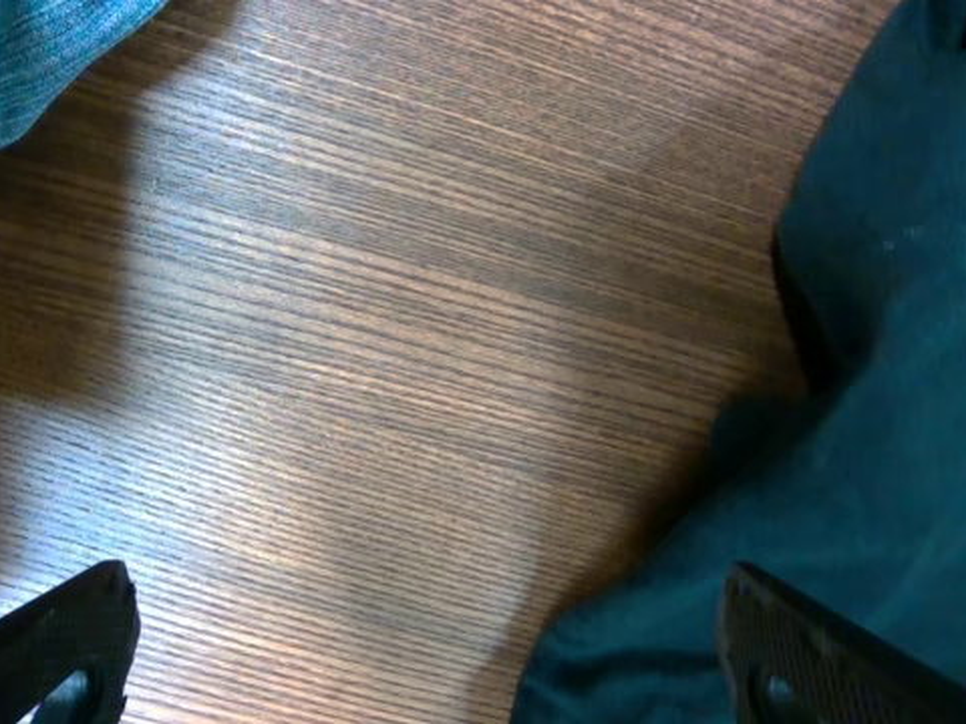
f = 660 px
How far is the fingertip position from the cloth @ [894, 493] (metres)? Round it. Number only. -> 0.15
